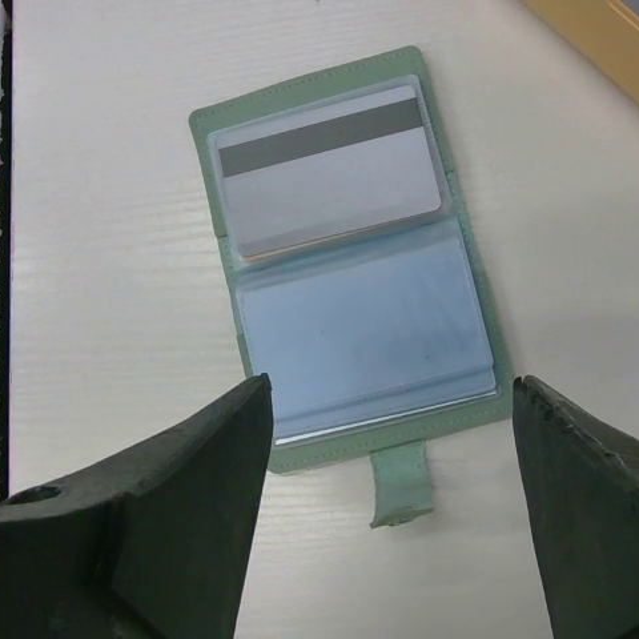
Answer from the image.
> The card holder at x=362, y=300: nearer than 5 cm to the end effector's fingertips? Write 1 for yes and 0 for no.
0
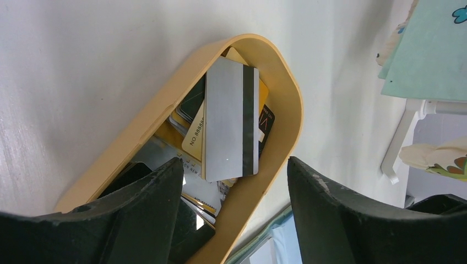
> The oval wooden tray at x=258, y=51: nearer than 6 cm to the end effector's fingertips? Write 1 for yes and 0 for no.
0
